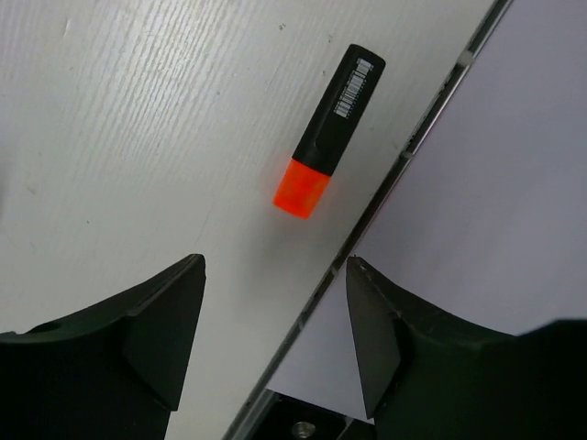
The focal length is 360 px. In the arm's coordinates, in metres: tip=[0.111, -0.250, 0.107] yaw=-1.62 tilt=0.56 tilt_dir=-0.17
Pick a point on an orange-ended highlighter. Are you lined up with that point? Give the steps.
Orange-ended highlighter: pixel (328, 132)
Going straight down, the gripper lands at: (269, 201)
Error right in the picture ≈ 0.036 m
Error up in the picture ≈ 0.047 m
Picture right, in the arm's axes = (cos(yaw), sin(yaw)) = (cos(-1.62), sin(-1.62)) = (-0.049, -0.999)
Picture up, in the arm's axes = (-sin(yaw), cos(yaw)) = (0.999, -0.049)
Move = error right * picture right + error up * picture up = 0.036 * (-0.049, -0.999) + 0.047 * (0.999, -0.049) = (0.045, -0.038) m
New position = tip + move = (0.111, -0.250) + (0.045, -0.038) = (0.156, -0.288) m
Length of the move = sqrt(0.045^2 + (-0.038)^2) = 0.059 m
Lined up (within 0.02 m)? 0.059 >= 0.02, so no
